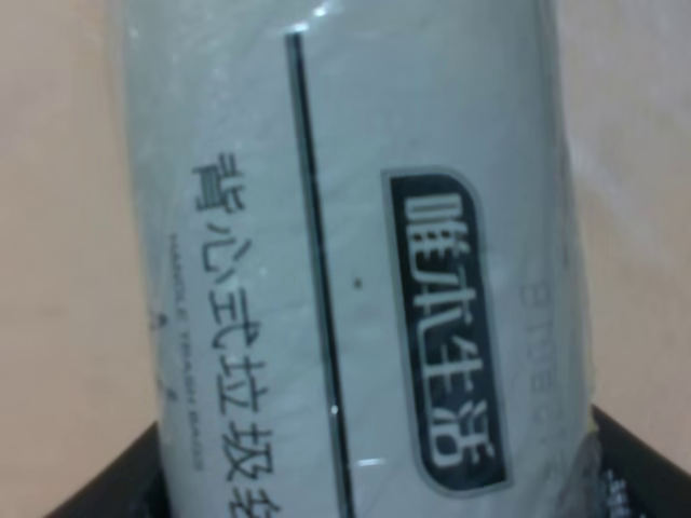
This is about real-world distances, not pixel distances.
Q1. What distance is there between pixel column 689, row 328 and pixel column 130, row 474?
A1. about 280 mm

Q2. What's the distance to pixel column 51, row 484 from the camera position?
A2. about 284 mm

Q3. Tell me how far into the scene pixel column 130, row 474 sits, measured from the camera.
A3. about 91 mm

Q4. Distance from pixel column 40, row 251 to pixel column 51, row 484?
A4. about 110 mm

